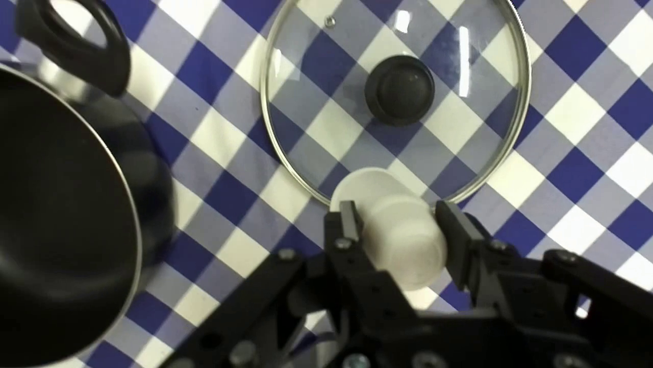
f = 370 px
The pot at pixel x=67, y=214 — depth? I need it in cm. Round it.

37 centimeters

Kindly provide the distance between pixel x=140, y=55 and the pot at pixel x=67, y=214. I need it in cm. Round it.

17 centimeters

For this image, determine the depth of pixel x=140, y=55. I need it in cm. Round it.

34 centimeters

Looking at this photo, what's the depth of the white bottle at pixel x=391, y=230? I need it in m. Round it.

0.15 meters

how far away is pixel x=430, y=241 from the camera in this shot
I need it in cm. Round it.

15 centimeters

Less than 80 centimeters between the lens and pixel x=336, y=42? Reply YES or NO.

YES

